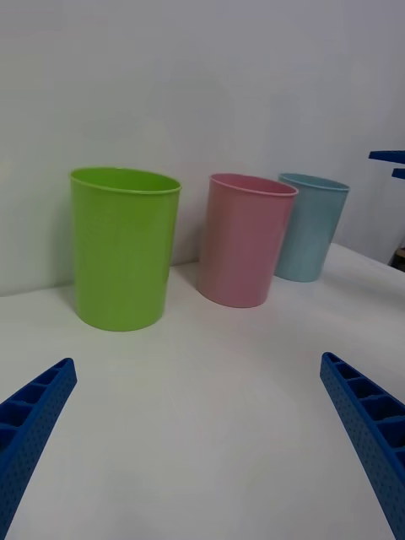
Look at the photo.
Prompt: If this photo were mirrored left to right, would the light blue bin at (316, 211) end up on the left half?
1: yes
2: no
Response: 1

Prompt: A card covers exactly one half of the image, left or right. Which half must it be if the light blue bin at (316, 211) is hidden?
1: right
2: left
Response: 1

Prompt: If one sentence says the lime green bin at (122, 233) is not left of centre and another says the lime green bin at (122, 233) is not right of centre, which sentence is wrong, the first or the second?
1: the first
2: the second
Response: 1

